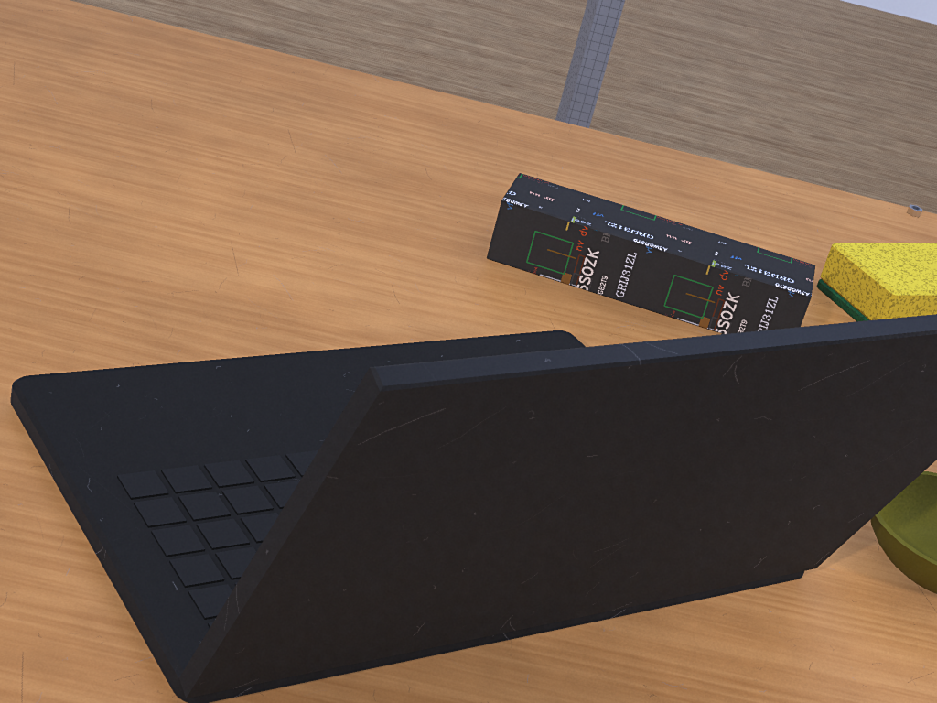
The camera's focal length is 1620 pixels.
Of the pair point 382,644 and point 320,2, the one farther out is point 320,2.
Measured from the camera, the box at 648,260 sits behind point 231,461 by 9.5 inches.
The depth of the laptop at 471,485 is 19.9 inches.
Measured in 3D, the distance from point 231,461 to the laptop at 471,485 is 8.1 inches.
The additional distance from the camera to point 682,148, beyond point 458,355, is 113.5 inches.
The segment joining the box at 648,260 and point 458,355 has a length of 6.4 inches.
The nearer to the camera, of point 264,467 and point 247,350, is point 264,467.
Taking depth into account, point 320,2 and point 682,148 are 39.3 inches apart.
